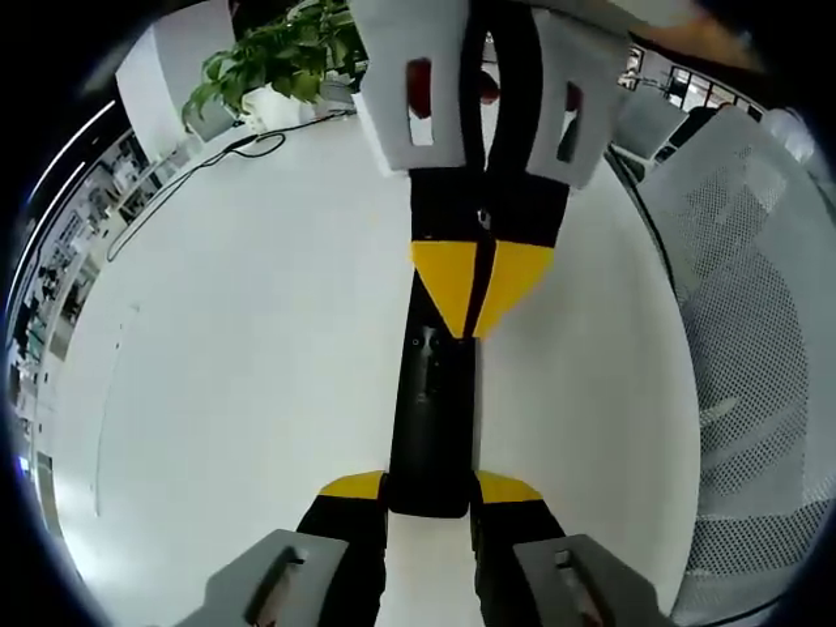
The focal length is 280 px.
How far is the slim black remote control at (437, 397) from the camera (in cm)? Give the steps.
Real size ~ 3.6 cm
Edge pixels: (397, 394), (472, 400)
Size in the image = sqrt((472 - 397)**2 + (400 - 394)**2) = 75 px
Depth = focal length * real size / size in the image = 280 * 3.6 / 75 = 13.4 cm
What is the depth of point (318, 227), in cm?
21.1
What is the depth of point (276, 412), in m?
0.140
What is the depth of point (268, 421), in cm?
13.8
